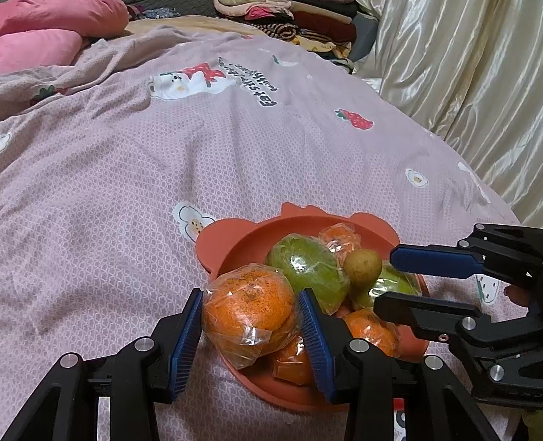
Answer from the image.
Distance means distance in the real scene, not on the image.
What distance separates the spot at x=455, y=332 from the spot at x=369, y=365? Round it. About 5 cm
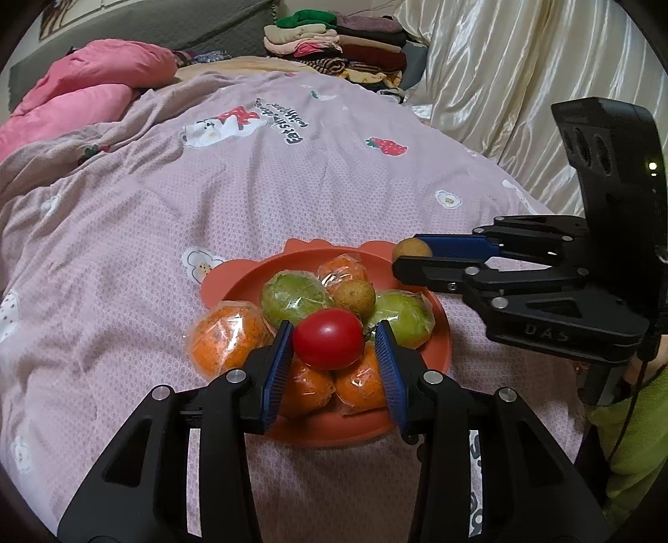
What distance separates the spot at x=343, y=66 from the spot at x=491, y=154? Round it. About 103 cm
